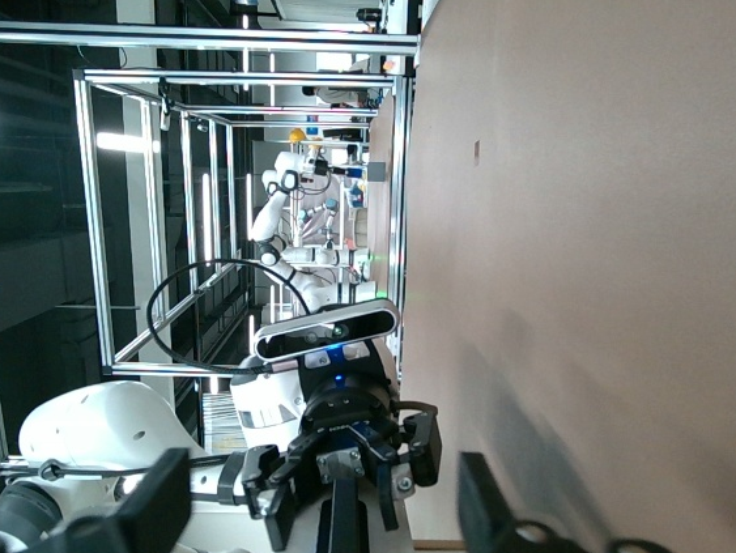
1. The spot @ (339, 541) and the spot at pixel (469, 476): which of them is farther from the lens? Answer in a sentence.
The spot @ (339, 541) is further away.
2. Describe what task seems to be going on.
No clear task is visible; robot arms are positioned beside a mostly bare table surface.
3. I want to know how far the spot at pixel (302, 488) is from the camera. Answer in metres. Tell me briefly.
Looks like 0.314 metres.
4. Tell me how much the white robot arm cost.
Can't tell from the photo.
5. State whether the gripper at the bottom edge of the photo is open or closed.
The gripper is open, with its two dark fingers spread apart.
